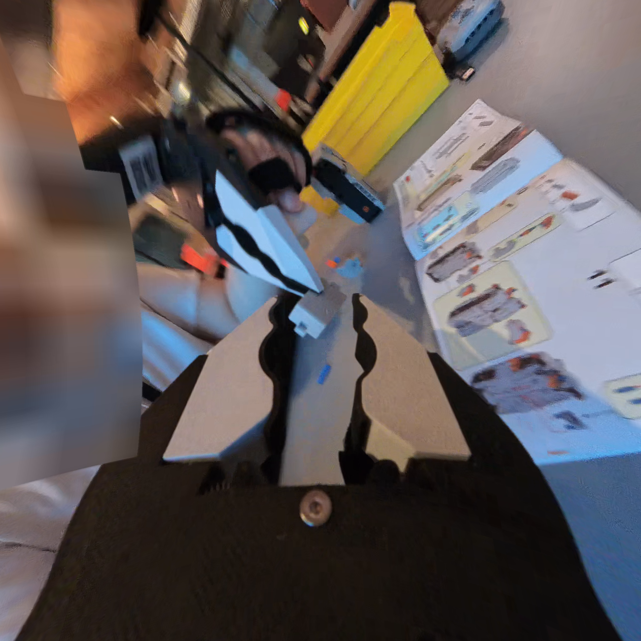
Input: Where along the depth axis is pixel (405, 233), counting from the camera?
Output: approx. 28.2cm
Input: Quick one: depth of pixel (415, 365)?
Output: approx. 8.8cm
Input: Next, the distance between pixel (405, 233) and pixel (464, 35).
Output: approx. 30.5cm
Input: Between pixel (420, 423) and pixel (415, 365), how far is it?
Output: approx. 2.2cm
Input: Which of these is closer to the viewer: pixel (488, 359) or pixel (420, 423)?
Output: pixel (420, 423)
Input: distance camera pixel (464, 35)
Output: approx. 35.1cm
